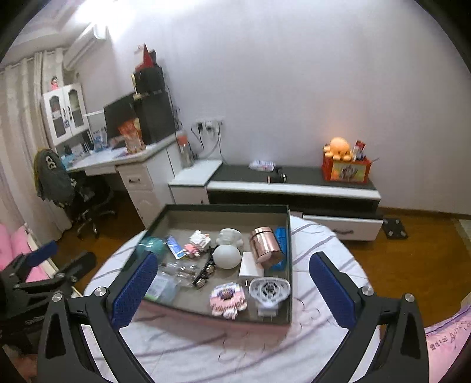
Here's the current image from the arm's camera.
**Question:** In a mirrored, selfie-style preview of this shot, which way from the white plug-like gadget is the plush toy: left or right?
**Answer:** left

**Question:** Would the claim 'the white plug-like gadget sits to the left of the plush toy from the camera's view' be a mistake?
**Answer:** no

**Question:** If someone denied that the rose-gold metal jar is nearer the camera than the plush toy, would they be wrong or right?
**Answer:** wrong

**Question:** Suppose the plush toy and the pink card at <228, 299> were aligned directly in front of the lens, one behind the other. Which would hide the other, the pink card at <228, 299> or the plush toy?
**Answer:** the pink card

